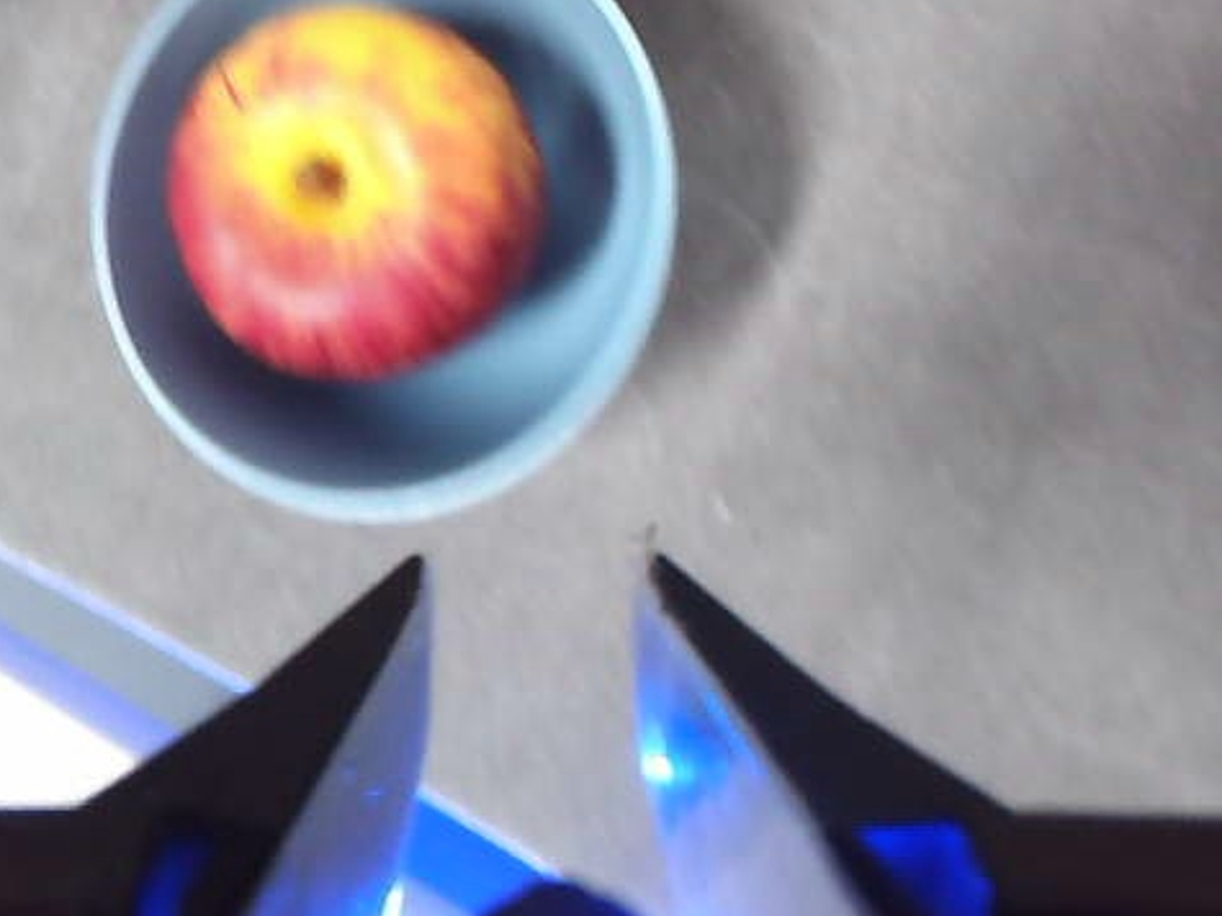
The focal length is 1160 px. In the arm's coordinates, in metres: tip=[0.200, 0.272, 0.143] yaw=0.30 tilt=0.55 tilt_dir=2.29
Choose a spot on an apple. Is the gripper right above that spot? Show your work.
Apple: pixel (353, 158)
Where the gripper would land: (683, 547)
Offset right in the picture ≈ -0.053 m
Offset up in the picture ≈ 0.074 m
Picture right, in the arm's axes = (cos(yaw), sin(yaw)) = (cos(0.30), sin(0.30)) = (0.955, 0.296)
Picture up, in the arm's axes = (-sin(yaw), cos(yaw)) = (-0.296, 0.955)
Move = offset right × picture right + offset up × picture up = -0.053 × (0.955, 0.296) + 0.074 × (-0.296, 0.955) = (-0.073, 0.055) m
Target = tip + move = (0.200, 0.272) + (-0.073, 0.055) = (0.127, 0.327) m
Distance to move = √((-0.073)² + 0.055²) = 0.091 m
Lined up (within 0.02 m)? 0.091 ≥ 0.02, so no
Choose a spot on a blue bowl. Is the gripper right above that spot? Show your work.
Blue bowl: pixel (410, 446)
Where the gripper would land: (683, 547)
Offset right in the picture ≈ -0.055 m
Offset up in the picture ≈ 0.021 m
Picture right, in the arm's axes = (cos(yaw), sin(yaw)) = (cos(0.30), sin(0.30)) = (0.955, 0.296)
Picture up, in the arm's axes = (-sin(yaw), cos(yaw)) = (-0.296, 0.955)
Move = offset right × picture right + offset up × picture up = -0.055 × (0.955, 0.296) + 0.021 × (-0.296, 0.955) = (-0.059, 0.004) m
Target = tip + move = (0.200, 0.272) + (-0.059, 0.004) = (0.141, 0.276) m
Distance to move = √((-0.059)² + 0.004²) = 0.059 m
Lined up (within 0.02 m)? 0.059 ≥ 0.02, so no
